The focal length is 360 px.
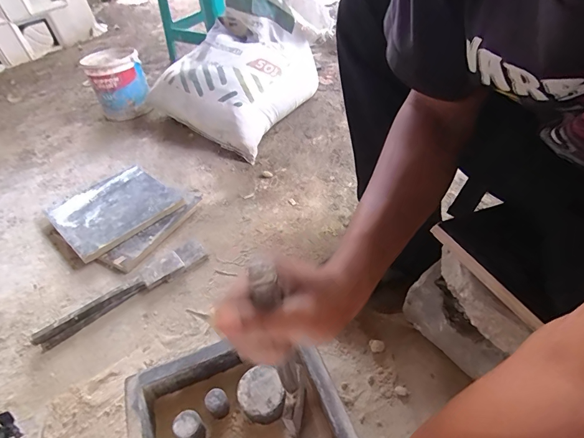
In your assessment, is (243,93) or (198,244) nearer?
(198,244)

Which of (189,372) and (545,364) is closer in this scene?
(545,364)

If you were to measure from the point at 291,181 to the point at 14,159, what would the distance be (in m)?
0.86

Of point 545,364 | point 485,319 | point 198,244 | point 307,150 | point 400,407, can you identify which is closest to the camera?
point 545,364

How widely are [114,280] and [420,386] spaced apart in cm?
58.7

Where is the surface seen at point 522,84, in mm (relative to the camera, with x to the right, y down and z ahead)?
(160, -93, 250)

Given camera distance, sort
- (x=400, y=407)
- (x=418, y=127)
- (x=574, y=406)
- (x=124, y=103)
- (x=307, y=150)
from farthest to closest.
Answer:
(x=124, y=103)
(x=307, y=150)
(x=400, y=407)
(x=418, y=127)
(x=574, y=406)

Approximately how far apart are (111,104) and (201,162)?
0.45 metres

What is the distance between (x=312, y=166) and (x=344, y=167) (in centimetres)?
8.6

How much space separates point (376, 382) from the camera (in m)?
0.55

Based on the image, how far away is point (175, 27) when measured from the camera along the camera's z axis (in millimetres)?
1620

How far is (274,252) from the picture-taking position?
29.46 inches

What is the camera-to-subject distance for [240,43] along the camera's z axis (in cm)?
103.1

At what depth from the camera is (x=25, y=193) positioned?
0.96 meters

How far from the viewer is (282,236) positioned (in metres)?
0.78

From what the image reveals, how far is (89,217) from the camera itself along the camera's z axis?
0.81 meters

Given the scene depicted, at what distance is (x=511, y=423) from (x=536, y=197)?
290 millimetres

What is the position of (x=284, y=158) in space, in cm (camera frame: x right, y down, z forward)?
(-2.1, -16.5, 99.0)

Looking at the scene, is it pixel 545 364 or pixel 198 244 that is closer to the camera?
pixel 545 364

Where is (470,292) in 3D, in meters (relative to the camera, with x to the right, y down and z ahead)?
(0.221, 0.091, 0.444)

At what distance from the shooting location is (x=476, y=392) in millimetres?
231

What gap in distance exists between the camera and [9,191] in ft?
3.16

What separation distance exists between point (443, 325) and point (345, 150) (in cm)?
57.8
